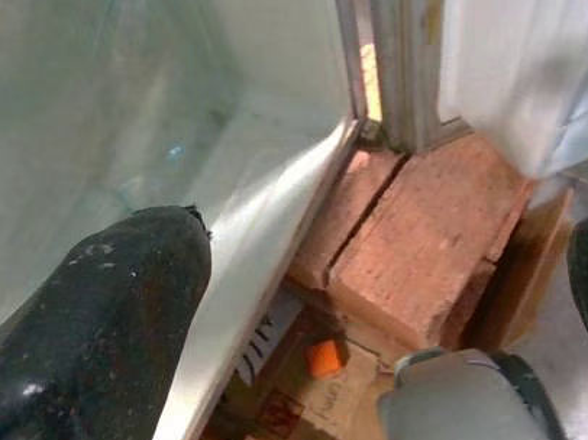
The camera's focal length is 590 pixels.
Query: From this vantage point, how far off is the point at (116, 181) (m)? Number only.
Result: 0.392
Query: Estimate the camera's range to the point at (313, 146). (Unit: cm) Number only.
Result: 43.7
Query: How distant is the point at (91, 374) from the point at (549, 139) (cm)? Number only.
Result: 28.8
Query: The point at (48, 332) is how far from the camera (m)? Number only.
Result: 0.065
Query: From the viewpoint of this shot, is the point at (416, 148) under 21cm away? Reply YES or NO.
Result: NO
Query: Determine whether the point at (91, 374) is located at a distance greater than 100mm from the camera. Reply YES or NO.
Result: NO
